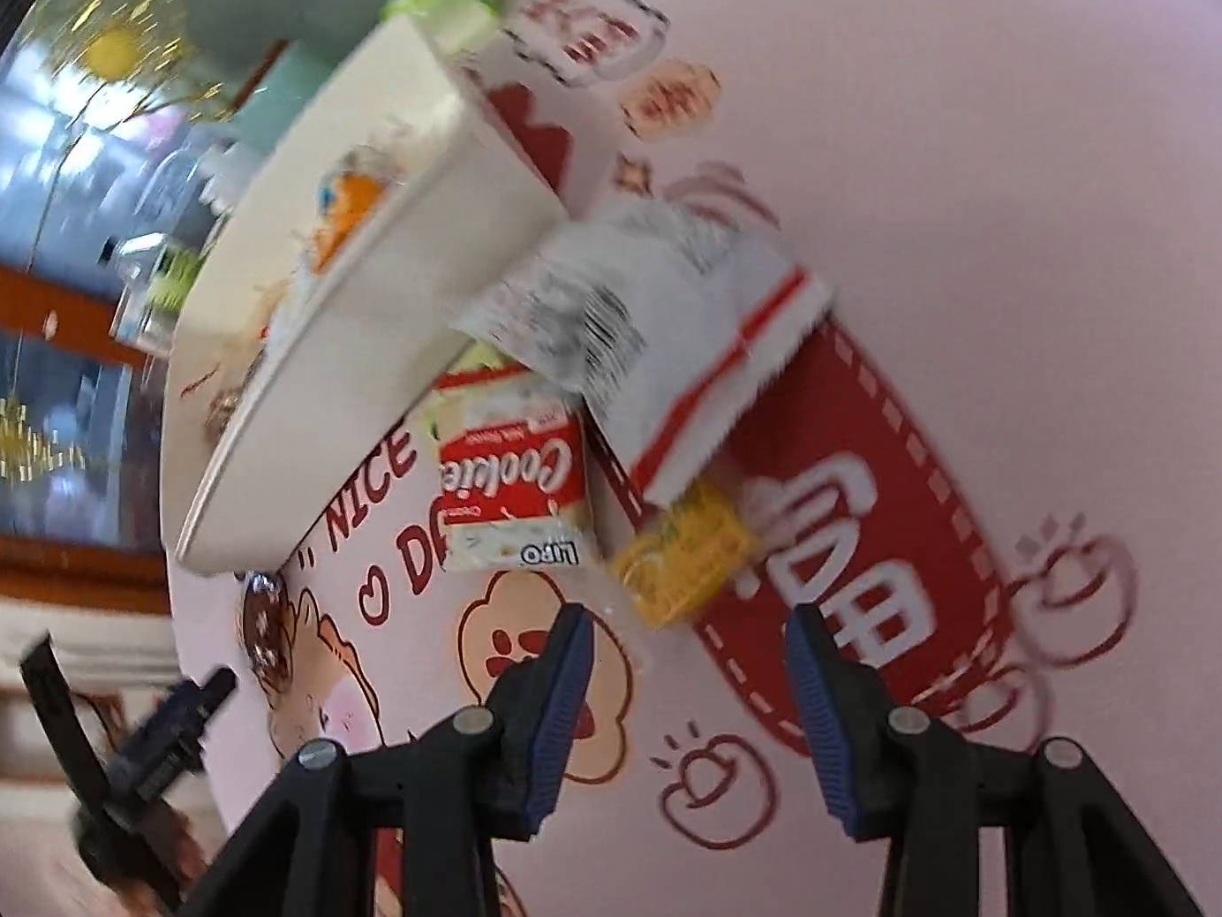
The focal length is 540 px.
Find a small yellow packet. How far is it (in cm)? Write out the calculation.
Pixel: (697, 544)
Opposite edges: (652, 522), (717, 591)
Apparent size = sqrt((717 - 652)^2 + (591 - 522)^2) = 95 px
Physical size: about 2.8 cm
Depth = focal length * physical size / apparent size = 540 * 2.8 / 95 = 15.9 cm
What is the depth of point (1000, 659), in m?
0.134
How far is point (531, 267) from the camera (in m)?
0.153
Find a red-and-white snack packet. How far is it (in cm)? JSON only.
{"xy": [664, 313], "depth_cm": 13.7}
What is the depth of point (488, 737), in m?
0.073
